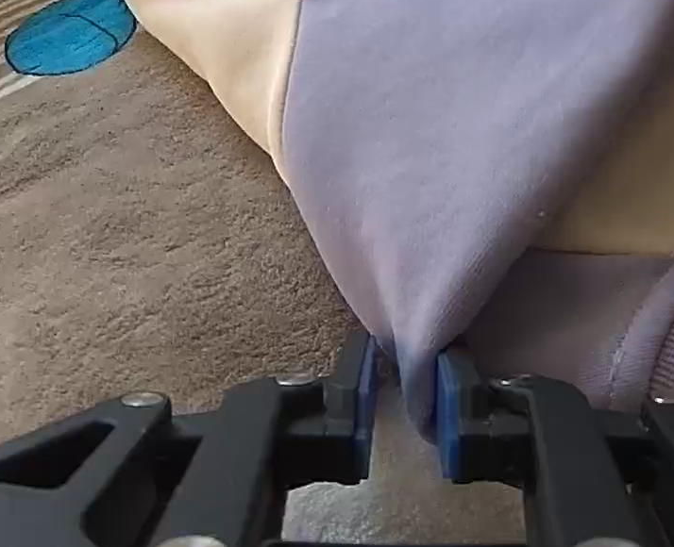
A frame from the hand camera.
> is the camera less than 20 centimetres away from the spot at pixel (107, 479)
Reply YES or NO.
YES
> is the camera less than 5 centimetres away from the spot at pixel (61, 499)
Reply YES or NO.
NO
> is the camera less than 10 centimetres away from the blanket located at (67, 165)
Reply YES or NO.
NO
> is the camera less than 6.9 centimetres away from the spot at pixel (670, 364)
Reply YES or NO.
NO
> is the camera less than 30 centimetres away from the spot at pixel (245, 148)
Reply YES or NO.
YES
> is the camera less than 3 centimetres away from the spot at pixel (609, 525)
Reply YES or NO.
NO
